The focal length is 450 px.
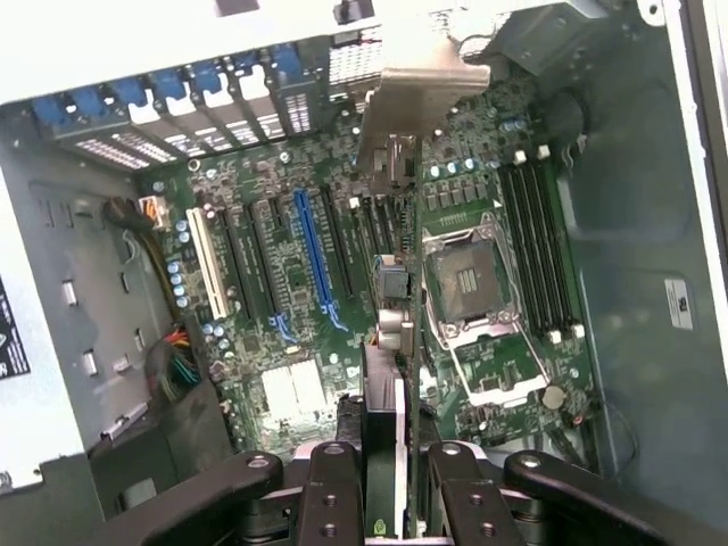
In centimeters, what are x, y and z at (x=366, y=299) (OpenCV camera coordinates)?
(0.3, 1.7, 36.2)

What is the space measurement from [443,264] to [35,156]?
275 millimetres

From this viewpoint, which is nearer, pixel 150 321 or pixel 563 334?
pixel 150 321

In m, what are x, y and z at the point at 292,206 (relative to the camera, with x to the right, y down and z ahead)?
(-0.055, -0.057, 0.354)

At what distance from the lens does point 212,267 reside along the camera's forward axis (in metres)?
0.339

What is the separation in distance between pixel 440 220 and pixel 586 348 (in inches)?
6.59

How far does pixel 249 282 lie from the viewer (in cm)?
35.6

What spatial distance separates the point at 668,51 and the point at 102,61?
0.880 ft

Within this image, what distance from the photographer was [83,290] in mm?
246

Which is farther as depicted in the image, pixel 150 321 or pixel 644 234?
pixel 150 321

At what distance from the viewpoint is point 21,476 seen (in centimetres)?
21.0

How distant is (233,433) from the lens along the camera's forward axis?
1.191 feet

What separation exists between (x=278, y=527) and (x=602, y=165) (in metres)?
0.309

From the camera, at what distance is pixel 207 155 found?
346mm

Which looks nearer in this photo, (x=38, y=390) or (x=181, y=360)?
(x=38, y=390)

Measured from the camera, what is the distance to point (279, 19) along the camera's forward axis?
20.1 centimetres

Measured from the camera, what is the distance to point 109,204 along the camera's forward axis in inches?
11.27

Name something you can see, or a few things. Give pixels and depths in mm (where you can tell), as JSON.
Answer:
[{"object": "gpu", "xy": [389, 307]}, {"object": "motherboard", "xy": [255, 171], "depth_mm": 352}]
